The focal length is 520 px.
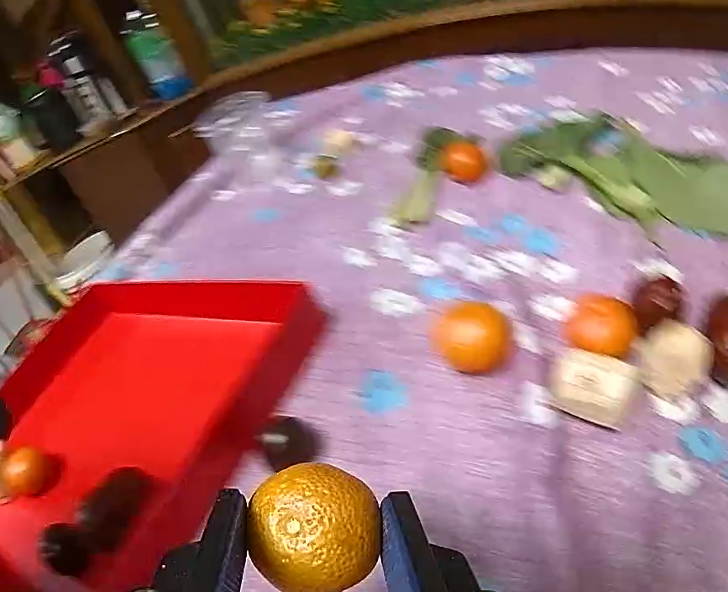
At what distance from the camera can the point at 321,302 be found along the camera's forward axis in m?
0.326

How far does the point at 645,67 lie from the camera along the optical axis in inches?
19.38

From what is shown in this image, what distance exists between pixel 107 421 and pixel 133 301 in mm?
116

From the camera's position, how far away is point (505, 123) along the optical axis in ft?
1.517

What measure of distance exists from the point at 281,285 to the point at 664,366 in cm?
20.8

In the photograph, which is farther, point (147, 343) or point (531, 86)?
point (531, 86)

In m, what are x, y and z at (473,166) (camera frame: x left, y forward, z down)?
(-0.084, 0.379, -0.099)

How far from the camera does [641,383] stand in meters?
0.205

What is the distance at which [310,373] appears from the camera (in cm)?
27.8

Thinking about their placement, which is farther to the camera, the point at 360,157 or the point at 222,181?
the point at 222,181

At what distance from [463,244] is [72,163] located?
1.627 meters

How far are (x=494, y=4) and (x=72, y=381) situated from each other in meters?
1.211

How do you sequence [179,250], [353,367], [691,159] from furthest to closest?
[179,250], [691,159], [353,367]

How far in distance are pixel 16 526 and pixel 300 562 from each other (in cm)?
26.6

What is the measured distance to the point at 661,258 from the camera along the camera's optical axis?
0.266m

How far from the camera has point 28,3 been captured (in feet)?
5.171

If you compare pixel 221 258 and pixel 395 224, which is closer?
pixel 395 224

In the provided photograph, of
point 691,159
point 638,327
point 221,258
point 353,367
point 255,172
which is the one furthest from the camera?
point 255,172

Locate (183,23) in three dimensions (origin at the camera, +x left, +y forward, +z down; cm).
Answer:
(50.6, 132.5, -83.6)

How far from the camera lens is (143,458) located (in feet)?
0.859

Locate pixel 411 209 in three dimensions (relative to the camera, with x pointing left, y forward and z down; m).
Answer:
(-0.035, 0.375, -0.064)

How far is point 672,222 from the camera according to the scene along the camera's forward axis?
0.285 meters

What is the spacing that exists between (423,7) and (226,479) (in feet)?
4.257
